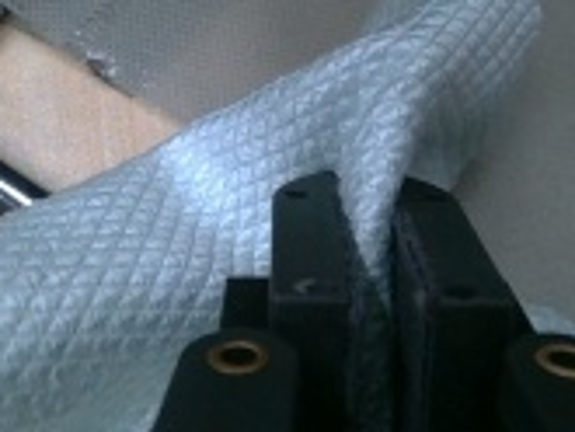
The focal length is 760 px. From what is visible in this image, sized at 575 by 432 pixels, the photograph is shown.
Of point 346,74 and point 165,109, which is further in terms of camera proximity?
point 165,109

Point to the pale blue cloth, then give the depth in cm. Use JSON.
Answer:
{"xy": [210, 235], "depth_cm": 9.8}

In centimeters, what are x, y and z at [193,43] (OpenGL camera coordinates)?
(-1.8, 3.3, -14.5)

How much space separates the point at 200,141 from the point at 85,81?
1.80 inches

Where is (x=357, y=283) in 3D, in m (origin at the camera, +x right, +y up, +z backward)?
(0.008, -0.008, -0.090)

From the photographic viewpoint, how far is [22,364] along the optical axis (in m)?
0.087

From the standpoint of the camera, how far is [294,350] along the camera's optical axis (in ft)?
0.232

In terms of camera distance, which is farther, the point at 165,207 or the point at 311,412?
the point at 165,207

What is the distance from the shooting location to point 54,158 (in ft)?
0.444

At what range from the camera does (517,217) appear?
0.127 metres

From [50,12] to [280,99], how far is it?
0.226 ft

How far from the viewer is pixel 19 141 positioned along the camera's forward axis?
13.7cm

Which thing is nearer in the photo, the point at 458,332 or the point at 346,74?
the point at 458,332

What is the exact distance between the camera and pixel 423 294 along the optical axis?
7.5 centimetres

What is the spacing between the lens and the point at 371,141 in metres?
0.095

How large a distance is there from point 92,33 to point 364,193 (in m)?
0.078

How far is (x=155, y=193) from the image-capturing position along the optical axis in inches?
4.01

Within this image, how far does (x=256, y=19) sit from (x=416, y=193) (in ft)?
0.218
